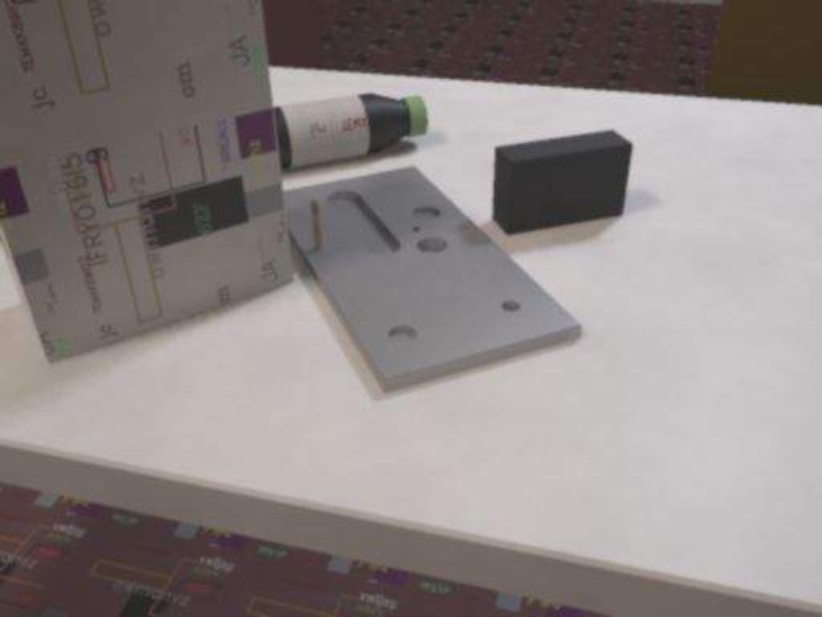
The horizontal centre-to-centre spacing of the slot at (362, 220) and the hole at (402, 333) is 12.4 centimeters.
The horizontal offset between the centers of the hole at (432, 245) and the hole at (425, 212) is 4.2 centimeters.
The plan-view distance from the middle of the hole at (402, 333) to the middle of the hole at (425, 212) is 13.1 centimeters.
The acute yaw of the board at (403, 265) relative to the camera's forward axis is 22 degrees.
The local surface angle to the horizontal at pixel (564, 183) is 90 degrees.
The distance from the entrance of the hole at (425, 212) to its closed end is 0.3 centimeters.
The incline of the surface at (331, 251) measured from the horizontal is 1 degree.
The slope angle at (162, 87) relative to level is 90 degrees.
